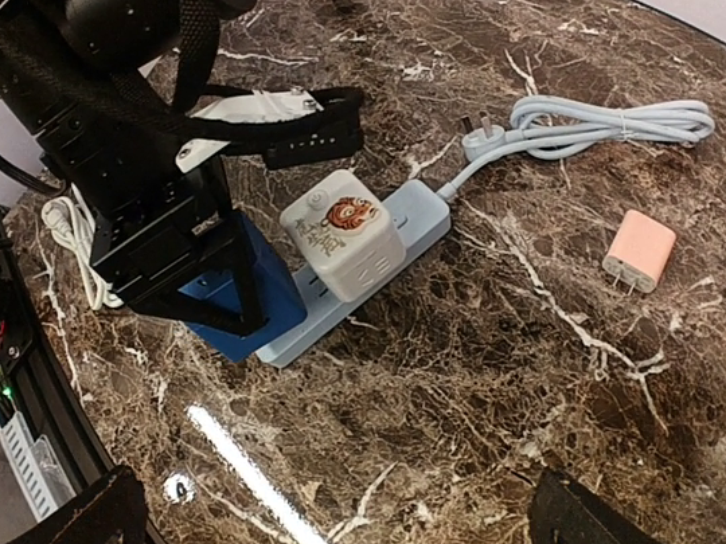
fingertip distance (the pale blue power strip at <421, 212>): 10.1 inches
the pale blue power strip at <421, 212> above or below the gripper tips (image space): above
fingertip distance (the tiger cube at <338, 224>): 7.7 inches
